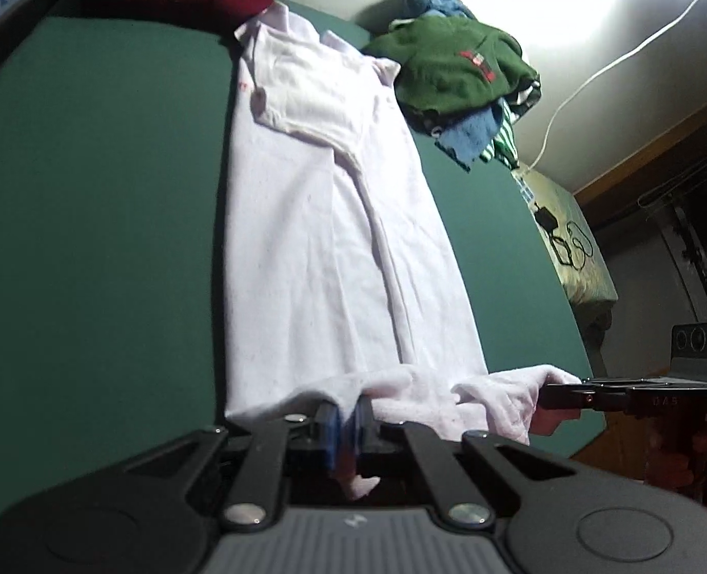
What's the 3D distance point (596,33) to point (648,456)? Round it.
1.00 m
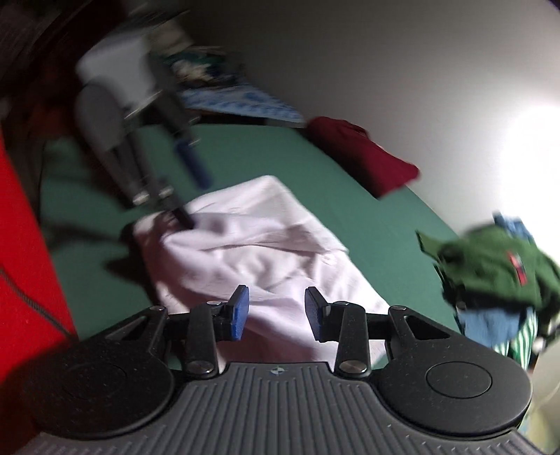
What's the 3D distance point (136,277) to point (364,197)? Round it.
0.44 m
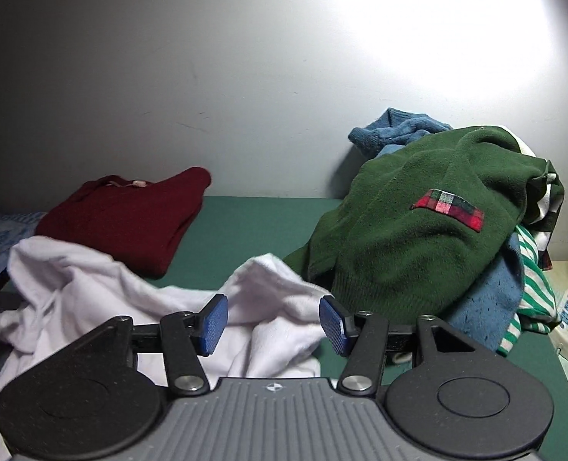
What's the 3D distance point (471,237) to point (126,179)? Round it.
0.58 m
